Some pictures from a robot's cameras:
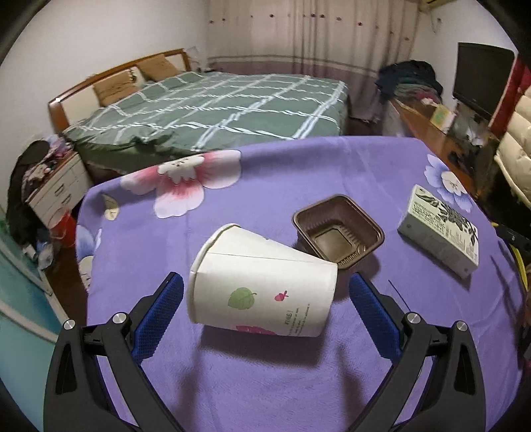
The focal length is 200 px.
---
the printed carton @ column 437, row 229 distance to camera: 159 millimeters.
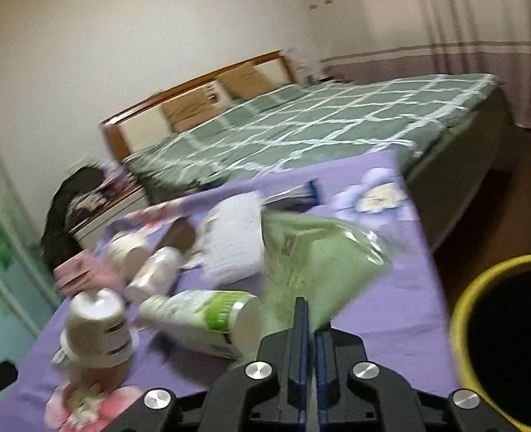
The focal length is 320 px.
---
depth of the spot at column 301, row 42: 3179 millimeters.
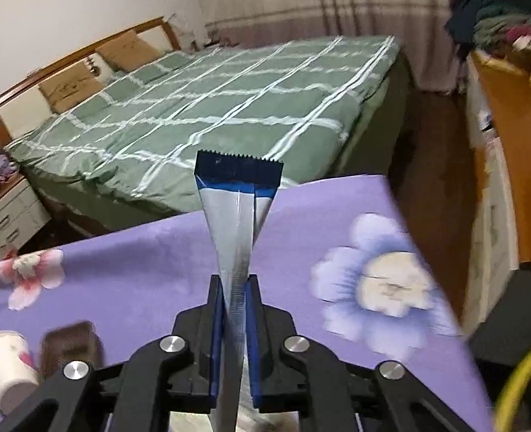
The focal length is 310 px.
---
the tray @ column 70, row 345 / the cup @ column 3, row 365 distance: 79 millimeters.
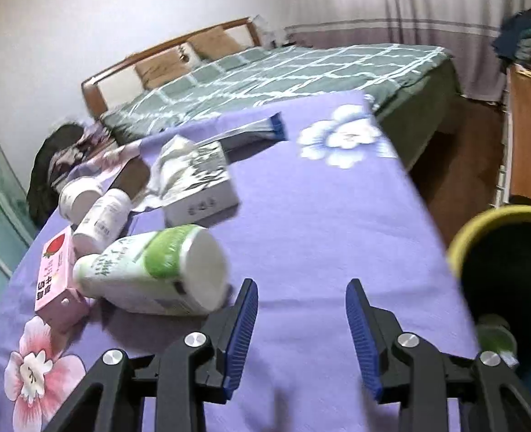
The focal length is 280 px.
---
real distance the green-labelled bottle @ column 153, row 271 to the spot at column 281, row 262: 93 millimeters.
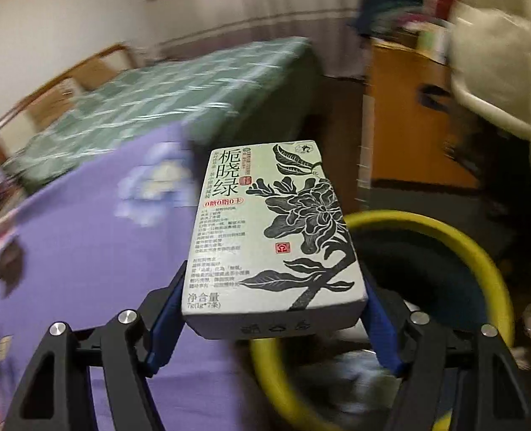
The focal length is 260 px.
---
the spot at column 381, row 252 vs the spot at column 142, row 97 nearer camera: The spot at column 381, row 252.
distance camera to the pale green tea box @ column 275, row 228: 111 millimeters.
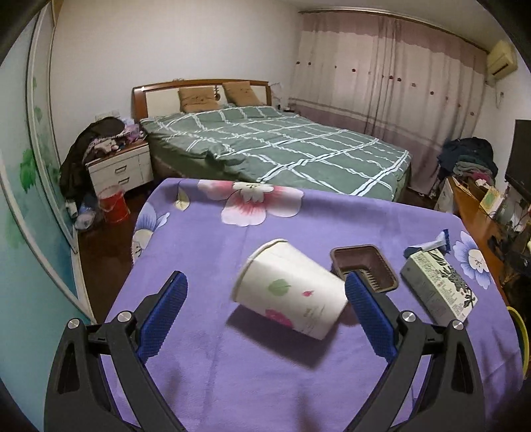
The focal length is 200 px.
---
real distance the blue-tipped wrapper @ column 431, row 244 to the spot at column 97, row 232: 1897 millimeters.
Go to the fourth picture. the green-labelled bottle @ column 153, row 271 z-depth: 156 millimeters.
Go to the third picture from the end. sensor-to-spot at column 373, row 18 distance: 2222 millimeters.
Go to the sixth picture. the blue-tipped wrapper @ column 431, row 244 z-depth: 218 millimeters.
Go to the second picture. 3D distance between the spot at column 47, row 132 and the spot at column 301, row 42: 2705 millimeters.
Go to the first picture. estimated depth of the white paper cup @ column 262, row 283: 112 millimeters.
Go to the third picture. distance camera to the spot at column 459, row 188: 1396 millimeters.
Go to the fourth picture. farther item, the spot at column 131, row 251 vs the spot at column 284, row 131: The spot at column 284, row 131.
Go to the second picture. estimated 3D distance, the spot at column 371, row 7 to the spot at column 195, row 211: 3118 millimeters.
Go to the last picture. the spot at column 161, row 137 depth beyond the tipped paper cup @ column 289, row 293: 1226 millimeters.
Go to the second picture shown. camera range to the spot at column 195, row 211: 603 millimeters.
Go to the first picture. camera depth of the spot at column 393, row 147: 301 millimeters.
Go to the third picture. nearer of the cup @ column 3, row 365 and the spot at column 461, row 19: The cup @ column 3, row 365.
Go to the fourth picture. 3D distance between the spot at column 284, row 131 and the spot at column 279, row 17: 3442 millimeters.
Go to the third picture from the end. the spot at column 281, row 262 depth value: 204 millimeters.
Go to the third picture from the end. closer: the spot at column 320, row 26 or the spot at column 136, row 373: The spot at column 136, row 373.
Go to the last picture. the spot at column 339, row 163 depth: 1032 millimeters.
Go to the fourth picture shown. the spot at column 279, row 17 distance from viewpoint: 2870 millimeters.
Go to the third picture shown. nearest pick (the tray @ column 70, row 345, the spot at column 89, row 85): The tray @ column 70, row 345.
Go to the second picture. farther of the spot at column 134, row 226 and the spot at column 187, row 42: The spot at column 187, row 42.
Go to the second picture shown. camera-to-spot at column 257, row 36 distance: 2871 millimeters.
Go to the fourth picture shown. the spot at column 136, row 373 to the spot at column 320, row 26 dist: 3511 millimeters.
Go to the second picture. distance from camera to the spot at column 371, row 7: 2602 millimeters.
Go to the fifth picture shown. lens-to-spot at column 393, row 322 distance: 70 millimeters.
